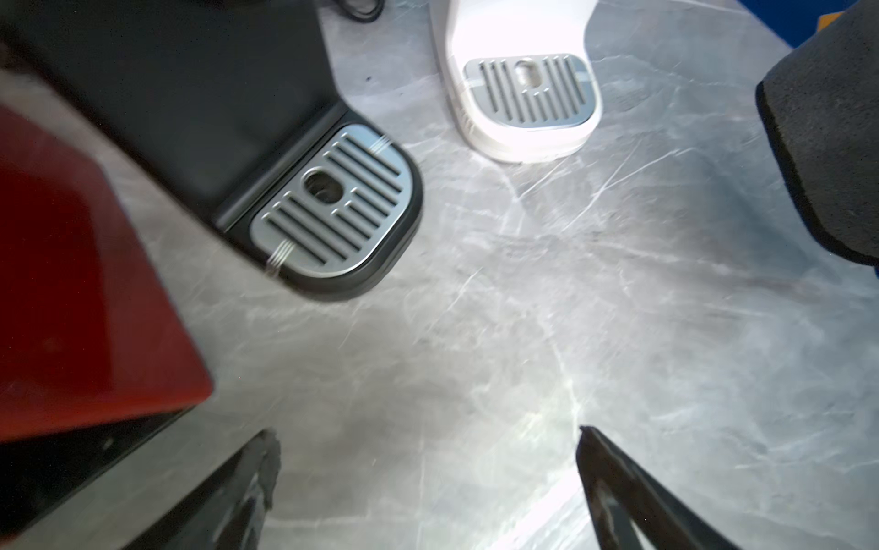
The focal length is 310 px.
> How do I reposition the tool tip sideways and up or down so it's aimed at the drip tray at pixel column 529, row 92? Answer in a sentence.
Shift it 7.7cm right and 9.5cm up.
> Next target the white coffee machine at pixel column 511, row 52: what gripper-frame move gets the fingertips there? Answer in a sentence.
Shift 6.6cm right, 12.3cm up and 23.5cm forward.
> Along the approach direction, how far is the drip tray at pixel column 529, row 92 past the fingertips? Tell me briefly.
20.8cm more.
